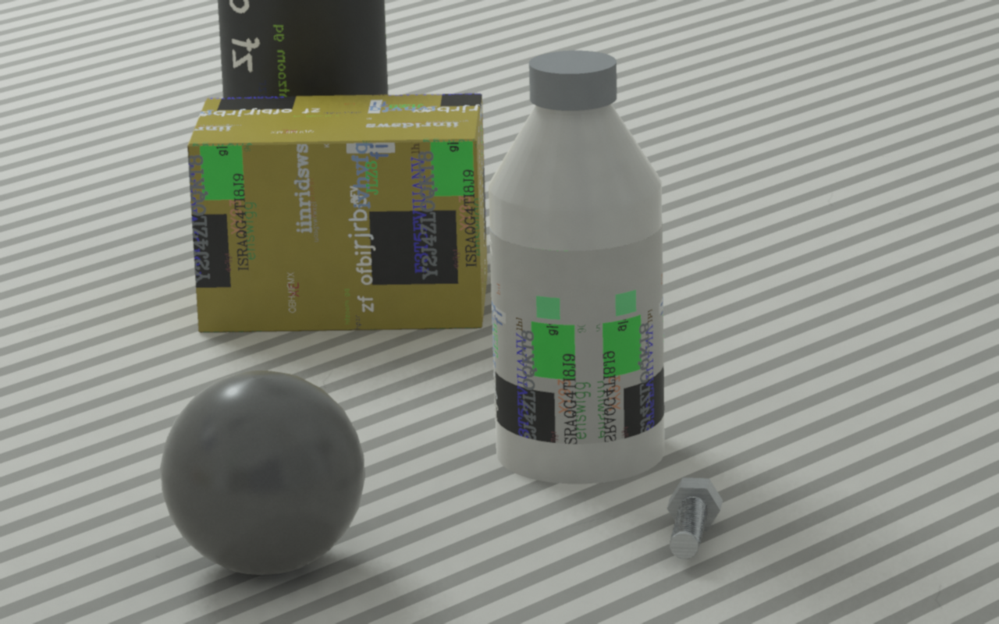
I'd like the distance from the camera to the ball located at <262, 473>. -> 1.07 meters
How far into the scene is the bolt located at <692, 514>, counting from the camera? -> 1.11 meters
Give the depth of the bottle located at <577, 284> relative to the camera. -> 1.15 meters
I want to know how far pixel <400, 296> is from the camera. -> 1.32 meters
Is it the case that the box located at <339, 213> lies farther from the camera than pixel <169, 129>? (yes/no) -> no
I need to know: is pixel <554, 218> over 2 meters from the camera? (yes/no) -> no
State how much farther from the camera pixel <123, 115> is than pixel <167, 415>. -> 0.37 meters
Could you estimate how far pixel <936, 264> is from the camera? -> 1.38 meters
